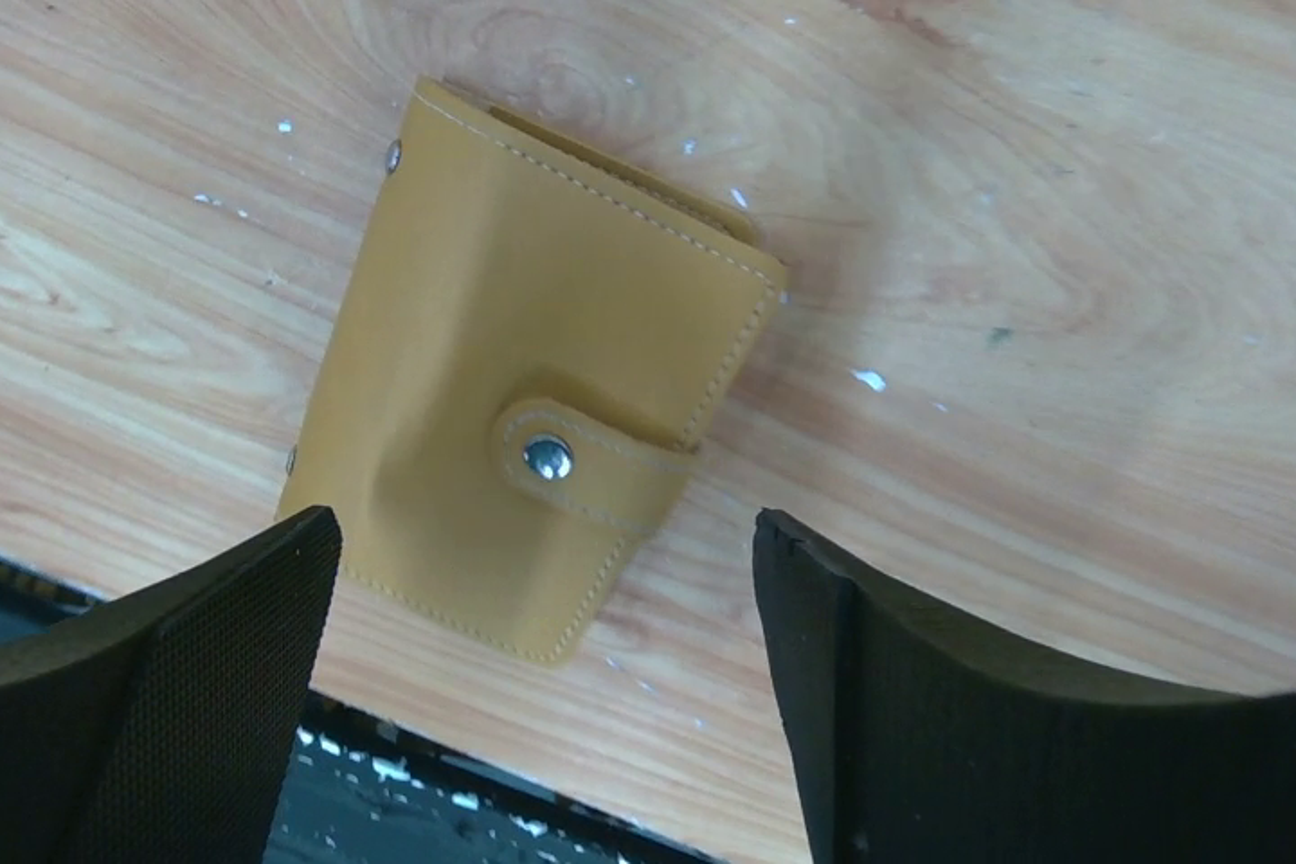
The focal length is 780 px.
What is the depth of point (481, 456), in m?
0.157
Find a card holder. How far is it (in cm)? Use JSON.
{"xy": [564, 292], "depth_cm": 14.5}
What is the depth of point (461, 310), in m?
0.148
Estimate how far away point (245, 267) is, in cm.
17.3
